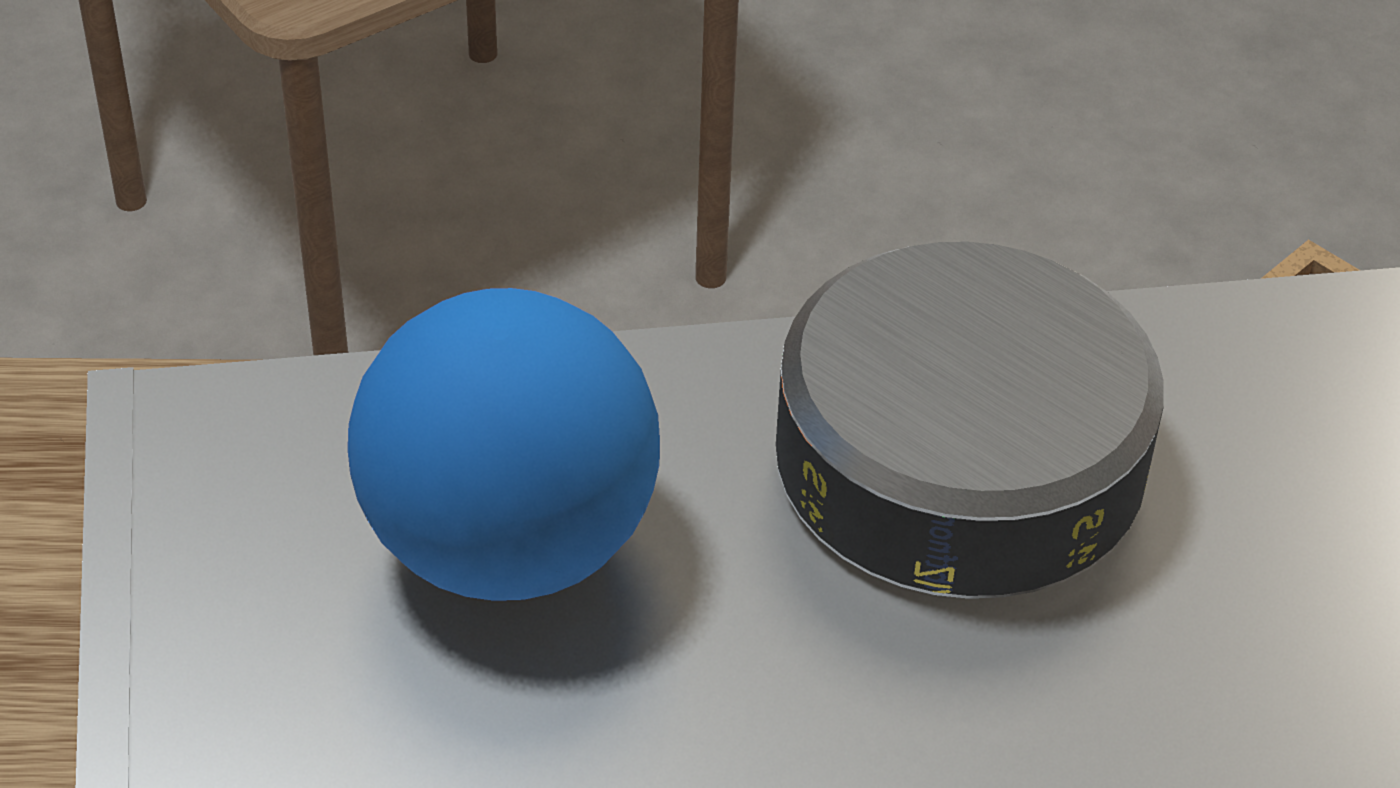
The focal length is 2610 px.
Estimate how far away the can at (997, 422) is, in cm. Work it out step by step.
Physical size ≈ 8.2 cm
Edge pixels: (779, 399), (1155, 440)
Size in the image = √((1155 − 779)² + (440 − 399)²) = 378 px
Distance = focal length × physical size / size in the image = 2610 × 8.2 / 378 = 56.6 cm
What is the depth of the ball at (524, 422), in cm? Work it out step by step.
Physical size ≈ 6.5 cm
Edge pixels: (393, 554), (613, 334)
Size in the image = √((613 − 393)² + (554 − 334)²) = 311 px
Distance = focal length × physical size / size in the image = 2610 × 6.5 / 311 = 54.5 cm
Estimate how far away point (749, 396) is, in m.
0.62
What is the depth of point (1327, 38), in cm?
260.0
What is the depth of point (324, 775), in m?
0.54
